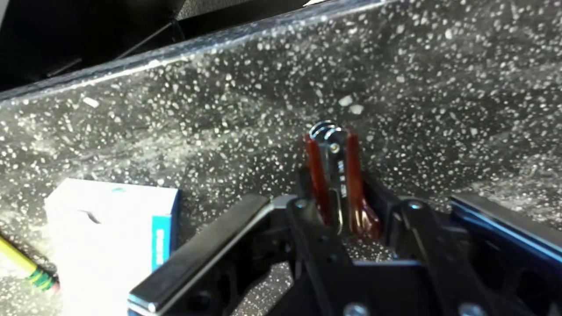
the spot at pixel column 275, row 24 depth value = 13.2 centimeters.
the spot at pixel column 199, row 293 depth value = 8.2 centimeters.
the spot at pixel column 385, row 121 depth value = 15.5 centimeters.
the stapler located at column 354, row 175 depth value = 14.4 centimeters.
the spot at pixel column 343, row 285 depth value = 8.0 centimeters.
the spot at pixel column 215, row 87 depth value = 14.0 centimeters.
